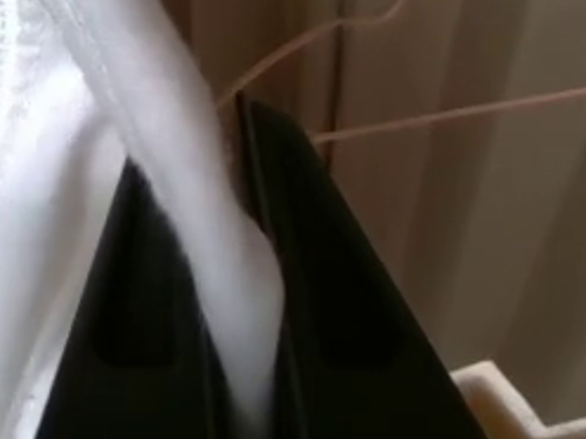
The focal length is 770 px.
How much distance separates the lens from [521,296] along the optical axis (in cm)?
118.6

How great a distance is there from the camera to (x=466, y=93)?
96.2 cm

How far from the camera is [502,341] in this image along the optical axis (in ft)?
4.238

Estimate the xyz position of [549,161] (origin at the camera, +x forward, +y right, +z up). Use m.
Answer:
(0.981, 0.305, 0.072)

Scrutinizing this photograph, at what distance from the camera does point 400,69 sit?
0.976 metres

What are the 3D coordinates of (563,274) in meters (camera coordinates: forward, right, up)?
(1.109, 0.359, -0.073)

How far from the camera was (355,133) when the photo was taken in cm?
108.1

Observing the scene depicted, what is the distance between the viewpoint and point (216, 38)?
3.591ft

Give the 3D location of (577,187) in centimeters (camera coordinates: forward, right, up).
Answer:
(99.0, 34.0, 4.1)

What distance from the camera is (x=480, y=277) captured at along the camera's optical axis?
1193 millimetres

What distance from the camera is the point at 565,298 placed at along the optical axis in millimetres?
1140

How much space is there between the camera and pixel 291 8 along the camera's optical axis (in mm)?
988
